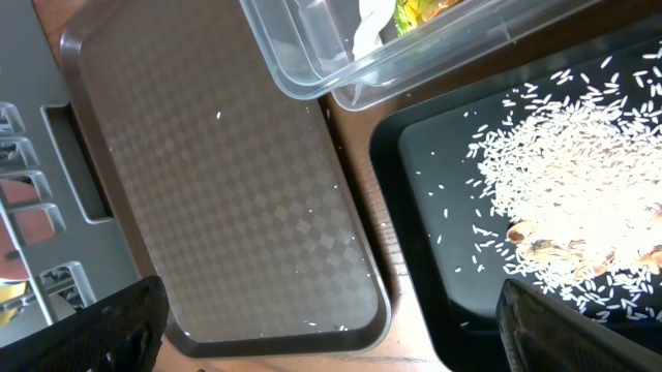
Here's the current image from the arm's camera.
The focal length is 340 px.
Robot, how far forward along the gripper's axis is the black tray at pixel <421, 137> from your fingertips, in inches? 6 inches
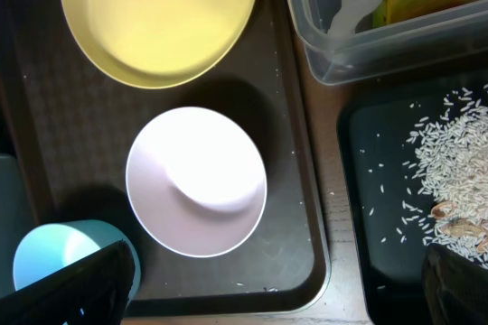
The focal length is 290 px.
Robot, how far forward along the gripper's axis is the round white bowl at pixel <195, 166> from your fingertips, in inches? 7 inches
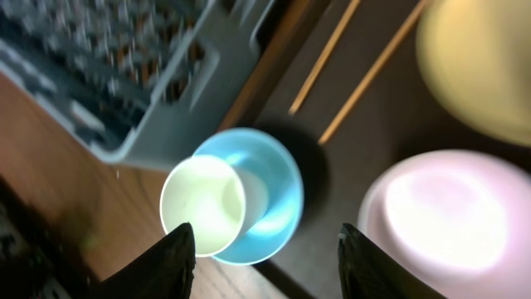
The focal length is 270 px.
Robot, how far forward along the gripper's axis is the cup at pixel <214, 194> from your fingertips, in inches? 4 inches
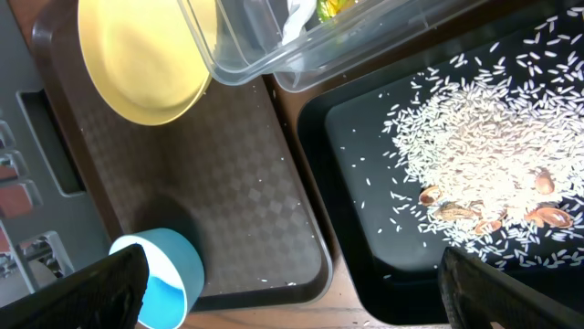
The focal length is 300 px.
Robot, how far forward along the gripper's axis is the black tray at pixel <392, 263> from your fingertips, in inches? 5 inches
